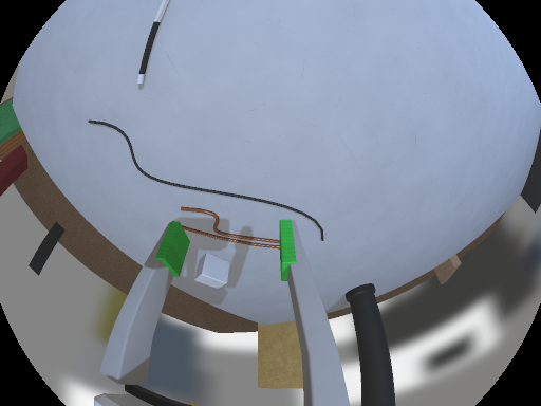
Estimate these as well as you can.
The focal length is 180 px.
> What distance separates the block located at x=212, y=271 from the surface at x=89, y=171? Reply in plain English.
Somewhere around 25.4 centimetres.
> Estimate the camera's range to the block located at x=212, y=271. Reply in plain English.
Roughly 25.9 centimetres.
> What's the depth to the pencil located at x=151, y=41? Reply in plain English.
Approximately 8.6 centimetres.
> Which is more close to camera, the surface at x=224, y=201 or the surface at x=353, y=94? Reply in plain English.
The surface at x=353, y=94 is closer to the camera.
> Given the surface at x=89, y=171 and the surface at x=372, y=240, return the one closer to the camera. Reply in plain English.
the surface at x=89, y=171
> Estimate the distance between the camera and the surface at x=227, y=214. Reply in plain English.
Estimated at 22.2 centimetres.
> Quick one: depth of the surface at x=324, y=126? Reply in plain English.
15.4 centimetres from the camera.
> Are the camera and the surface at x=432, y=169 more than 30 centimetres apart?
No.
